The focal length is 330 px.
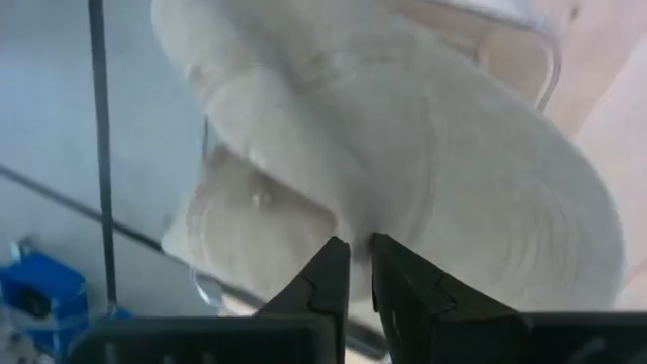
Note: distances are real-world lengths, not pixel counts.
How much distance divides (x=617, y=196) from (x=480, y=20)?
6.11 inches

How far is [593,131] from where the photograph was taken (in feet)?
0.703

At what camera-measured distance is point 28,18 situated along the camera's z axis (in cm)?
128.2

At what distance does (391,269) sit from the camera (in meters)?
0.081

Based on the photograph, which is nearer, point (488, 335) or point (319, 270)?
point (488, 335)

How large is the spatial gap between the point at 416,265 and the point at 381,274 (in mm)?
14

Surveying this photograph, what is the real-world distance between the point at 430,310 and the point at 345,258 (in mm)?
30

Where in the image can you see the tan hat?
(425, 173)

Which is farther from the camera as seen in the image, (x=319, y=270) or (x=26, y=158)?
(x=26, y=158)

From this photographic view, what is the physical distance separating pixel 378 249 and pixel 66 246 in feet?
7.810

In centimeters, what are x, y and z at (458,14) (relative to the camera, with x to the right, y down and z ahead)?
(8.6, -11.0, 21.0)

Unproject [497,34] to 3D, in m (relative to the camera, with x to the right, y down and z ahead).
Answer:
(0.110, -0.096, 0.208)

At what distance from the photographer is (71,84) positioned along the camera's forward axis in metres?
1.332

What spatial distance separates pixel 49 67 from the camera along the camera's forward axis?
1.335 metres

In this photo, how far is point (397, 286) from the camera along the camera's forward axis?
7.7 cm

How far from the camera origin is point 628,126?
0.681ft

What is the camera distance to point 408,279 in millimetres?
72

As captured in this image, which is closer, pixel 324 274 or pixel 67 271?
pixel 324 274
